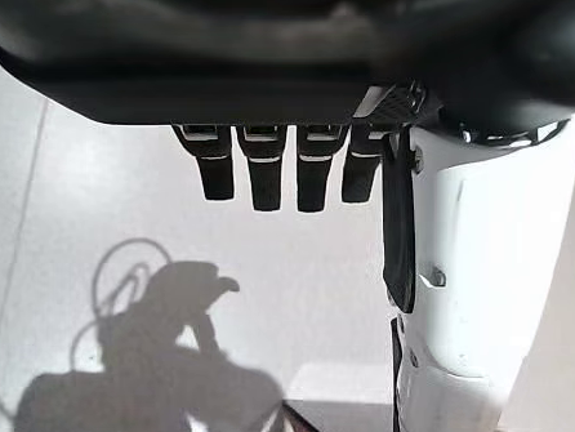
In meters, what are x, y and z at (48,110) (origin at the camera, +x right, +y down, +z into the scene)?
(-0.342, -0.150, 0.617)

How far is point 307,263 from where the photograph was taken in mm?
659

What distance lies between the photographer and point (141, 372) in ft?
1.759

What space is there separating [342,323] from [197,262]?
0.237m

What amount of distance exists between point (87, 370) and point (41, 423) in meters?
0.072

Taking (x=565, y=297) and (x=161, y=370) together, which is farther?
(x=565, y=297)

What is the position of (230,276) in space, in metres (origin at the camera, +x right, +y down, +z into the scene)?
(-0.084, 0.090, 0.613)

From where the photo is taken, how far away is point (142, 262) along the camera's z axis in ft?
1.913

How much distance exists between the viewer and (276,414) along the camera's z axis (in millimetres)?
565

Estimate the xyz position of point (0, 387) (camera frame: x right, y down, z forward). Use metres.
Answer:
(-0.337, 0.202, 0.491)

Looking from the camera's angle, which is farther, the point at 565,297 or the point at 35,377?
the point at 565,297

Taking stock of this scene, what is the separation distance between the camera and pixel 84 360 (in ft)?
1.717

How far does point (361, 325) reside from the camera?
648 mm

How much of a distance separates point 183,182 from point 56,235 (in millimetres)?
186

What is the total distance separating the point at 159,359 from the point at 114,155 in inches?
11.75

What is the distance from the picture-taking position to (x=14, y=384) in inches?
19.50

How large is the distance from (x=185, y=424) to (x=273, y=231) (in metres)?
0.297

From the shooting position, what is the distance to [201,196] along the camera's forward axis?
0.644 metres

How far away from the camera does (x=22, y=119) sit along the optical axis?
23.67 inches

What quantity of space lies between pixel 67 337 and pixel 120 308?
69mm

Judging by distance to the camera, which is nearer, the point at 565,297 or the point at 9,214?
the point at 9,214
